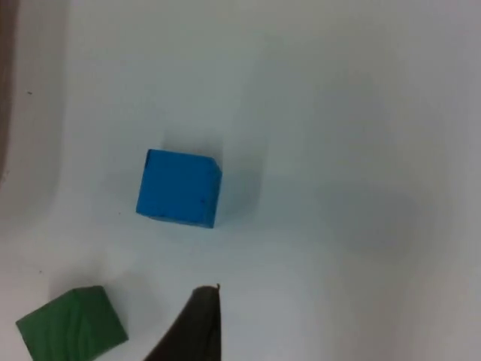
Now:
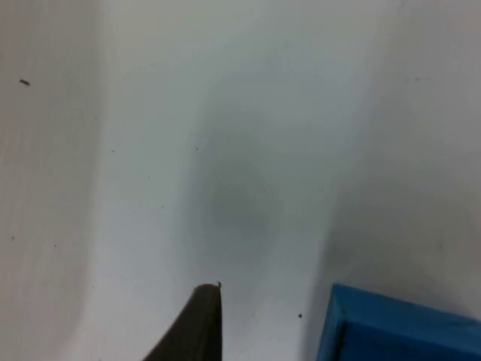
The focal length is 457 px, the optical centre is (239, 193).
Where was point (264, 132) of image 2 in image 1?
[139, 105]
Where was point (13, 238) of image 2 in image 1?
[28, 158]
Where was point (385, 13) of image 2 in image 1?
[185, 57]
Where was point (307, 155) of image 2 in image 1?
[157, 113]
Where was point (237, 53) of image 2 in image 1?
[127, 75]
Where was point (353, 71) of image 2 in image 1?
[174, 80]
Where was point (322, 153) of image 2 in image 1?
[162, 112]
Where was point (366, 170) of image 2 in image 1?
[180, 118]
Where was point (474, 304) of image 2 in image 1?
[222, 166]
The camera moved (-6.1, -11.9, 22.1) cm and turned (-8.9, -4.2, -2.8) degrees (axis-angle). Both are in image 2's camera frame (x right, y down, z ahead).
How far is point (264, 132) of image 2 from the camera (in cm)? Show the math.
In image 1: (139, 105)
Lens distortion: small
Corrected for the turn = (139, 105) rotated by (8.9, 4.2, 2.8) degrees = (176, 26)
Shift in y = 26 - 132 = -106 px
Pixels from centre = 26 - 193 = -167 px
Depth = (focal length * move down - pixels from centre * move ahead) / shift = (457 * (-11.9) - (-167) * 22.1) / (-106) = (-5438.3 - (-3690.7)) / (-106) = -1747.6 / (-106) = 16.5 cm
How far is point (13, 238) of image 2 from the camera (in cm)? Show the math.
In image 1: (28, 158)
Lens distortion: small
Corrected for the turn = (28, 158) rotated by (8.9, 4.2, 2.8) degrees = (66, 78)
Shift in y = 78 - 238 = -160 px
Pixels from centre = 78 - 193 = -115 px
Depth = (focal length * move down - pixels from centre * move ahead) / shift = (457 * (-11.9) - (-115) * 22.1) / (-160) = (-5438.3 - (-2541.5)) / (-160) = -2896.8 / (-160) = 18.1 cm
